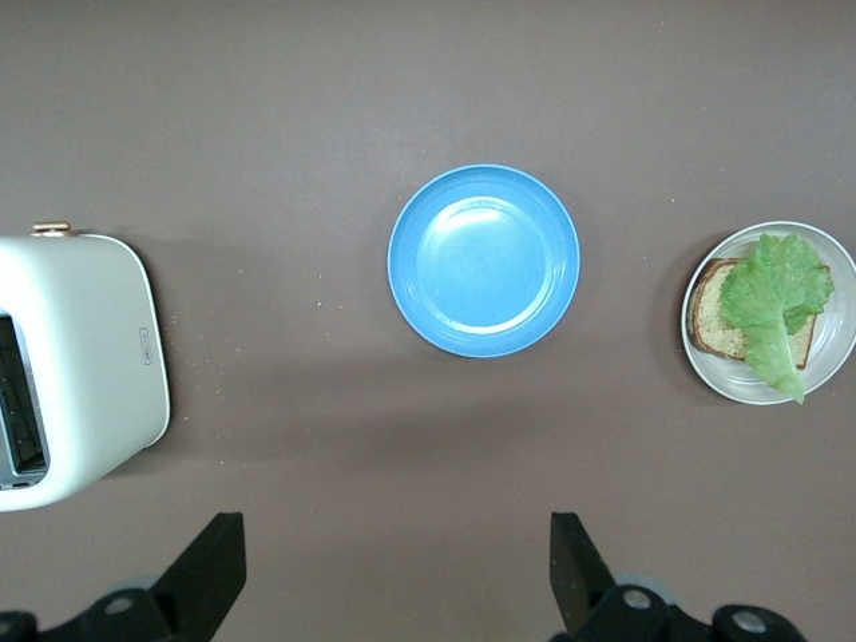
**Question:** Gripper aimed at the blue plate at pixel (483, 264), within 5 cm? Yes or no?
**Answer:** No.

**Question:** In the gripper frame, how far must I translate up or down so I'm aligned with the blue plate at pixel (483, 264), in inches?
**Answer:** 3.7 up

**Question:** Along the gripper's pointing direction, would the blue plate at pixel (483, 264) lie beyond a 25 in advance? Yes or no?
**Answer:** No.

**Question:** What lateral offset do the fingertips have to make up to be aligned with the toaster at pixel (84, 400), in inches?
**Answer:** 10.9 left

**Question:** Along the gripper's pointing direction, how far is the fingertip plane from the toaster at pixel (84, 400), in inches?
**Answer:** 10.2

